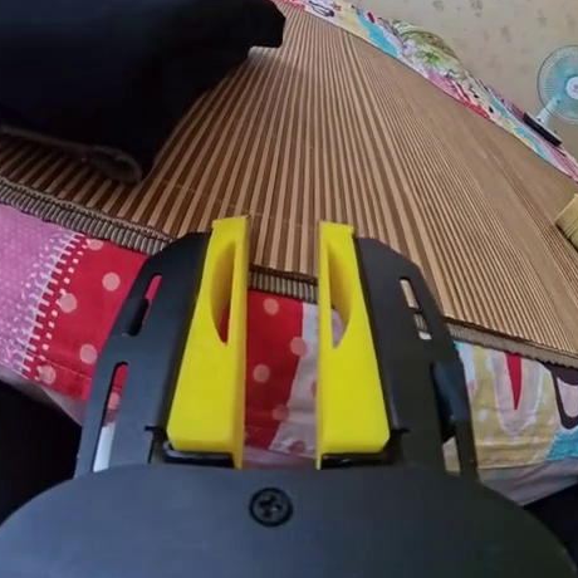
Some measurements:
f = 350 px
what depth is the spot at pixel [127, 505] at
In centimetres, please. 5.0
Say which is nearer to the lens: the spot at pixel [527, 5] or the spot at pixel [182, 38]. spot at pixel [182, 38]
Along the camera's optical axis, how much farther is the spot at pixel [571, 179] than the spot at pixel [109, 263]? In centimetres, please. 86.5
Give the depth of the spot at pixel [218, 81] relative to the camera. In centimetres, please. 33.0
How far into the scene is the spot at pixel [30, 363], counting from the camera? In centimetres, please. 14.2
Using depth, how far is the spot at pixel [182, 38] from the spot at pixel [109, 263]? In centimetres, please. 14.4
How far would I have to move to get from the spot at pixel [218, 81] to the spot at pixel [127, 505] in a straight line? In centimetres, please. 38.4
